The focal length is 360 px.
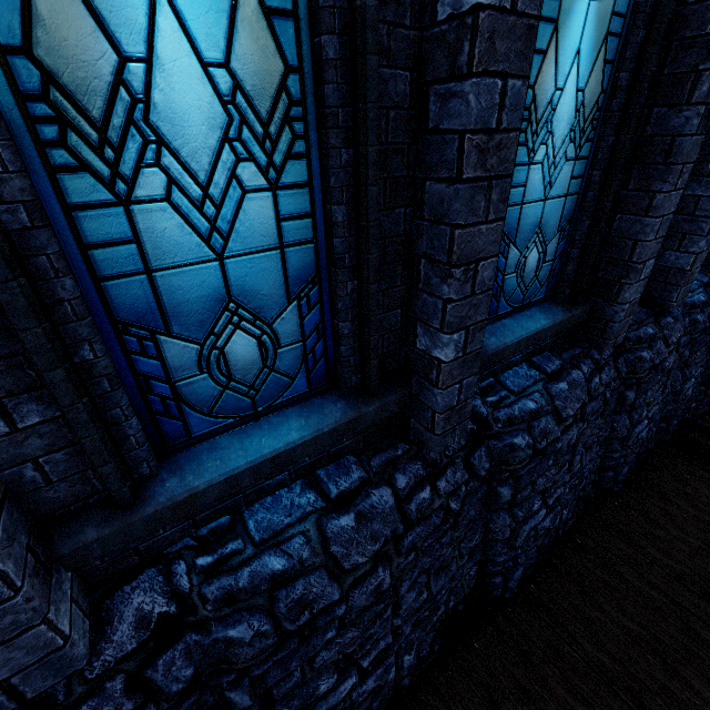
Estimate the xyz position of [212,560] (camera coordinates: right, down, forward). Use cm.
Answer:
(-97, 140, 241)

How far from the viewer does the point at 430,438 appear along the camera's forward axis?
308cm

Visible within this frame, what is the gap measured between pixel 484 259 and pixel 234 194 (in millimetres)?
1595

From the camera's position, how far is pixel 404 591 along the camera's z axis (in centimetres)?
329

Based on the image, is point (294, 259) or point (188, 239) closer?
point (188, 239)

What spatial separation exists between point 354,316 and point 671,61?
152 inches

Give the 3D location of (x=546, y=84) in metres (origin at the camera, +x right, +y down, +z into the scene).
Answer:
(1.47, -2.08, 2.73)

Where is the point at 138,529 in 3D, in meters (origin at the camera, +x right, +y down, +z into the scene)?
(-1.25, 1.01, 2.05)

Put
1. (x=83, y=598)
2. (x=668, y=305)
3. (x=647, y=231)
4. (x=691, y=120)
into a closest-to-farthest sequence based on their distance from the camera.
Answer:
(x=83, y=598) < (x=691, y=120) < (x=647, y=231) < (x=668, y=305)

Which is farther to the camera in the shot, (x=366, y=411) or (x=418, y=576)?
(x=418, y=576)

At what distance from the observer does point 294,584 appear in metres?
2.55

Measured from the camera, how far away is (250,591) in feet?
7.96

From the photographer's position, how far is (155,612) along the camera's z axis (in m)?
2.28

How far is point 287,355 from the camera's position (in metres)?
2.42

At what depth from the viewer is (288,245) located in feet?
6.91

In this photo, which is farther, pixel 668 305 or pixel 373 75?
pixel 668 305

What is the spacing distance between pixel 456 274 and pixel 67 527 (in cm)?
267

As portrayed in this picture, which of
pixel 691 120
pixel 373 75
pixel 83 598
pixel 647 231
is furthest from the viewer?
pixel 647 231

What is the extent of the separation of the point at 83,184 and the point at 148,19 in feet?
2.28

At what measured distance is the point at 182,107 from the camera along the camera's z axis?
1.57 meters

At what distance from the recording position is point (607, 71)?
307 centimetres

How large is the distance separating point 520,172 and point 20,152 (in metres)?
3.22

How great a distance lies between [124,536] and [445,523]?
2.73 metres
